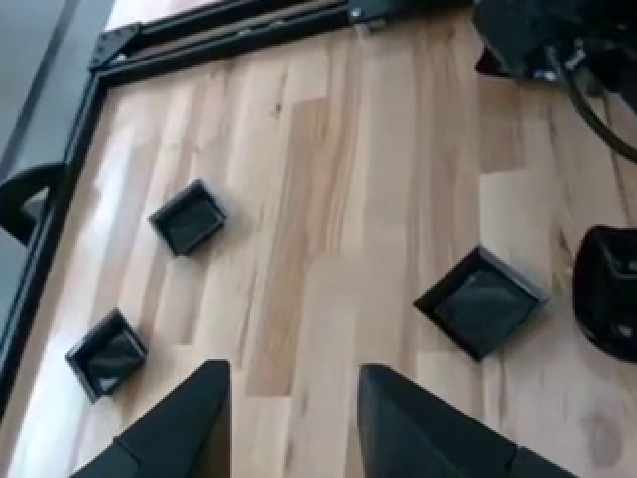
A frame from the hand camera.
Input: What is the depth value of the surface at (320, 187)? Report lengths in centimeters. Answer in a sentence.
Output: In camera coordinates, the surface at (320, 187) has a depth of 55.5 centimeters.
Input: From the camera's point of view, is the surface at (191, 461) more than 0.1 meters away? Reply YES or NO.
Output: NO
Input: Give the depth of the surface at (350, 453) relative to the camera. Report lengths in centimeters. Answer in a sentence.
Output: From where the picture was taken, the surface at (350, 453) is about 42.2 centimeters away.
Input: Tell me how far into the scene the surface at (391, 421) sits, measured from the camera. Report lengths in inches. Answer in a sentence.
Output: The surface at (391, 421) appears at a camera distance of 3.5 inches.
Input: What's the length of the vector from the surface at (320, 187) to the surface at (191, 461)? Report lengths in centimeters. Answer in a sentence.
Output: The surface at (320, 187) and the surface at (191, 461) are 49.3 centimeters apart.
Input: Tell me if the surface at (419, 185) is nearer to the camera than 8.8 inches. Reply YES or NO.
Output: NO
